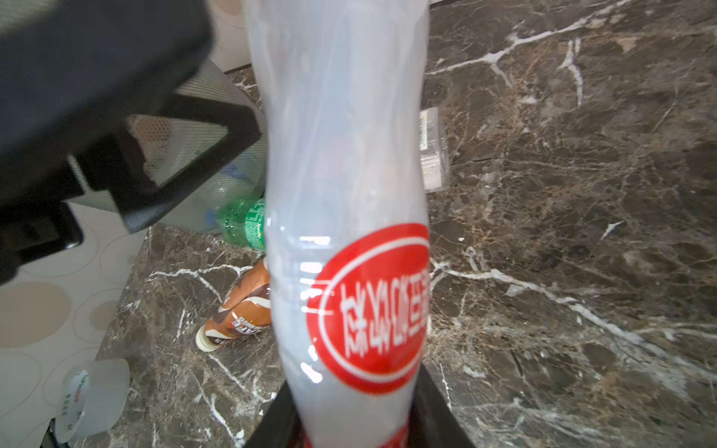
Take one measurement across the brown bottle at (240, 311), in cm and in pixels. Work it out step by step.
Real size ≈ 4.8 cm
Edges: (225, 298), (261, 330)
Size in the image = √((261 - 225)² + (330 - 298)²) = 48 px
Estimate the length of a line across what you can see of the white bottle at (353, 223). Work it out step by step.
Real size ≈ 4.0 cm
Edges: (264, 224), (427, 223)
Size in the image = √((427 - 264)² + (224 - 223)²) = 163 px
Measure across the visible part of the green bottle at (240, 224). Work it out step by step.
Real size ≈ 5.5 cm
Edges: (240, 198), (240, 245)
Size in the image = 245 - 198 = 47 px
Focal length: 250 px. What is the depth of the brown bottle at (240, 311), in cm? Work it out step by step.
Depth = focal length × real size / size in the image = 250 × 4.8 / 48 = 25.0 cm
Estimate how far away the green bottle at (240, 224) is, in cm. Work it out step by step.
Depth = focal length × real size / size in the image = 250 × 5.5 / 47 = 29.3 cm
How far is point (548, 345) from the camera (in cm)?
18.1
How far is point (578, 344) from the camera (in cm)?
17.4
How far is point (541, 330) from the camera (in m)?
0.185
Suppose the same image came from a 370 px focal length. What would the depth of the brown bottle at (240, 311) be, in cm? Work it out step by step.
Depth = focal length × real size / size in the image = 370 × 4.8 / 48 = 37.0 cm
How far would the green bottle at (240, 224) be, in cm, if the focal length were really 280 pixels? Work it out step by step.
Depth = focal length × real size / size in the image = 280 × 5.5 / 47 = 32.8 cm
